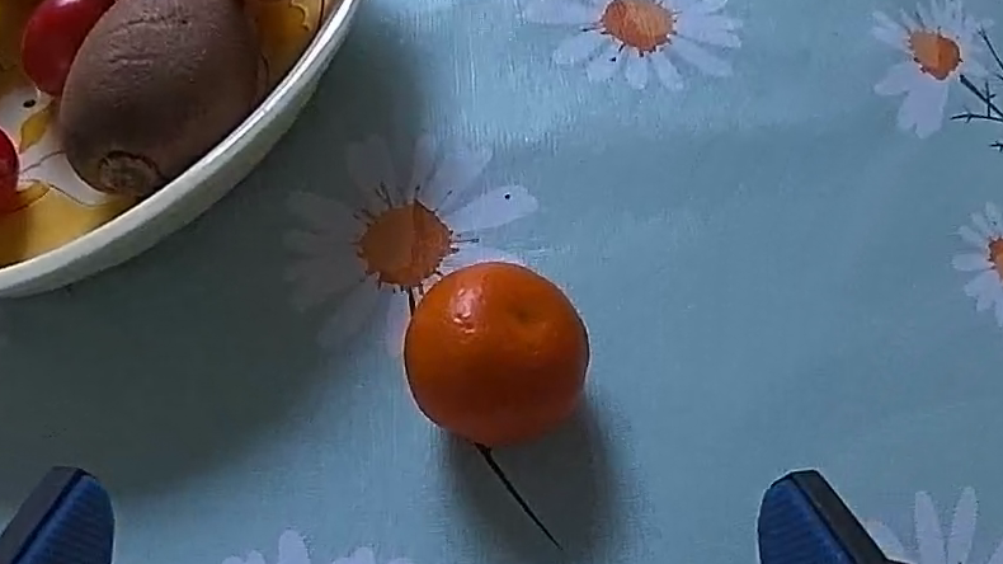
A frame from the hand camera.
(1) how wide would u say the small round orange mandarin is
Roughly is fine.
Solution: 4 centimetres
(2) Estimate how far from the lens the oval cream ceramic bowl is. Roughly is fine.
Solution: 18 centimetres
